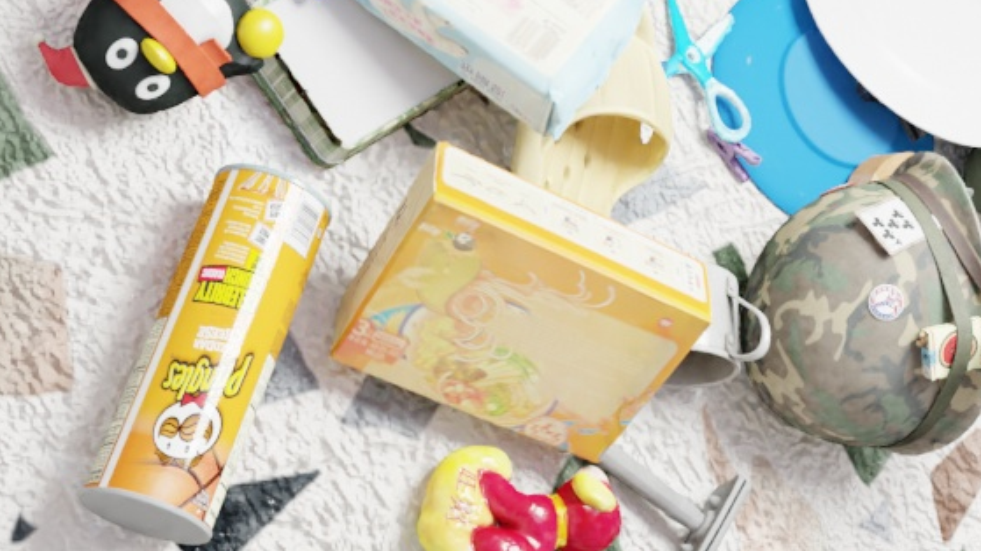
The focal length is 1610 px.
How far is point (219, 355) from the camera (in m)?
0.908
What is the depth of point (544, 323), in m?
0.985
